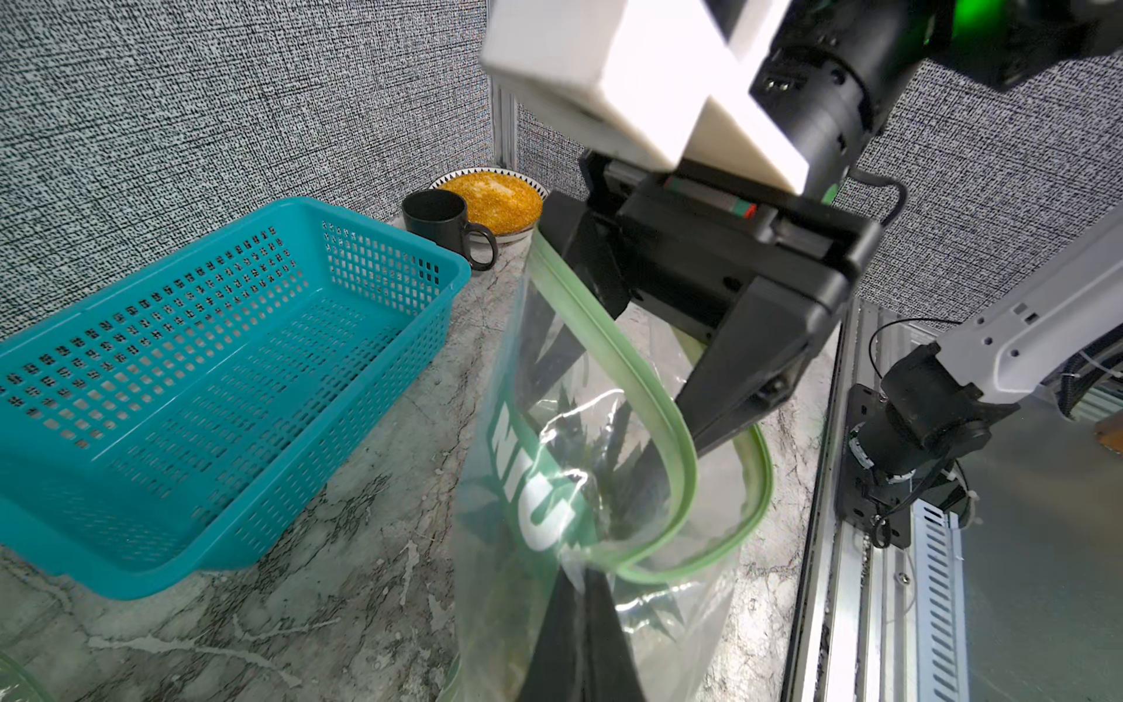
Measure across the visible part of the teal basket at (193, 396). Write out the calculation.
Physical size: about 27.1 cm
Edges: (160, 261), (293, 519)
Apparent size = sqrt((293 - 160)^2 + (519 - 261)^2) = 290 px
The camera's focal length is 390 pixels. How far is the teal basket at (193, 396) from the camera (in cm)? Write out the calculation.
Depth = focal length * physical size / apparent size = 390 * 27.1 / 290 = 36.4 cm
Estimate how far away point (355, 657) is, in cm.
29.3
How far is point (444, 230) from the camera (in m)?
0.49
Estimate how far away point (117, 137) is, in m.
0.39
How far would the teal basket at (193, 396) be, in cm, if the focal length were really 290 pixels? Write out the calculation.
Depth = focal length * physical size / apparent size = 290 * 27.1 / 290 = 27.1 cm
